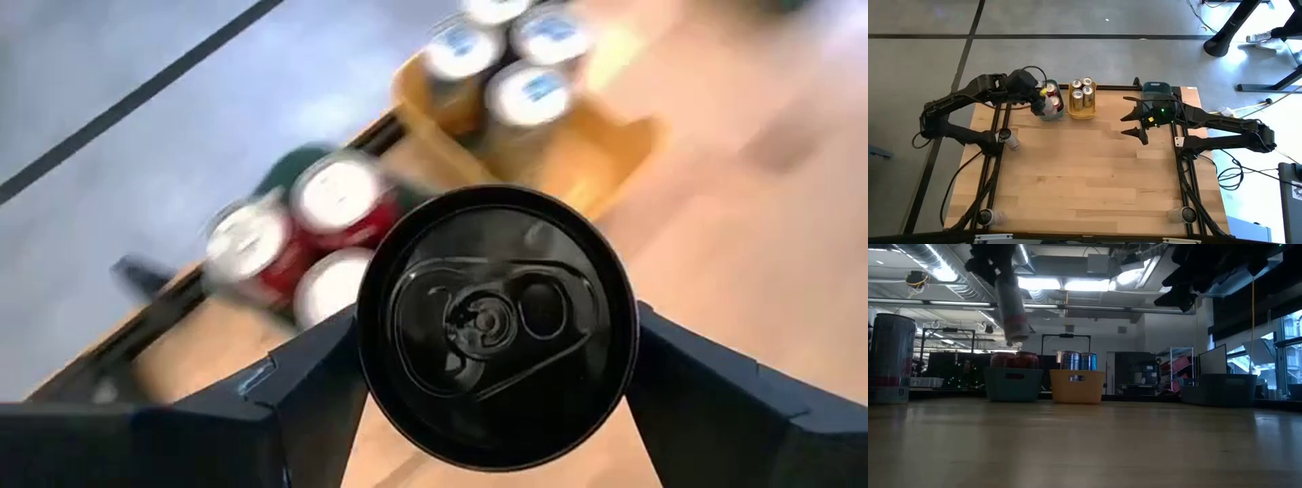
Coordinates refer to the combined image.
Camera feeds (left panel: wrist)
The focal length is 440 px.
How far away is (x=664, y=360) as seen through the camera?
7.8 centimetres

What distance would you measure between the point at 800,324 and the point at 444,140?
0.339 m

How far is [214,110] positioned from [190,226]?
1.388 feet

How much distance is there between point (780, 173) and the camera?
1.353 ft

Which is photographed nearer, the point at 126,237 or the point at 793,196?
the point at 793,196

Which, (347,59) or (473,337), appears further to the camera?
(347,59)

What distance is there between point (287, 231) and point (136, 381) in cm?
22.0

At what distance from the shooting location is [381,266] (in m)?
0.093

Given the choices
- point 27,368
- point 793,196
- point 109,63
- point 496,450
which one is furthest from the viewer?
point 109,63

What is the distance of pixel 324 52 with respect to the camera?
153.9 cm

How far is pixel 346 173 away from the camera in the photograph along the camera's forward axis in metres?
0.292

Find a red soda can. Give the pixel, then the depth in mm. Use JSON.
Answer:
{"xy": [341, 199], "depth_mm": 285}

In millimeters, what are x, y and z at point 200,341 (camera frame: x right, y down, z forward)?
(-212, 84, 388)

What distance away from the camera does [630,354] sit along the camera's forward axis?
0.084 metres

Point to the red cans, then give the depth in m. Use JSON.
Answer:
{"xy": [306, 223], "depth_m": 0.282}

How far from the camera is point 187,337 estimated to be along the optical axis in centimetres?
39.1

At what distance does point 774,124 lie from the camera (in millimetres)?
429

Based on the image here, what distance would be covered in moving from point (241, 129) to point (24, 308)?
32.61 inches

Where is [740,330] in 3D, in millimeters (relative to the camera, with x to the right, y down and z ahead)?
(256, 69, 369)
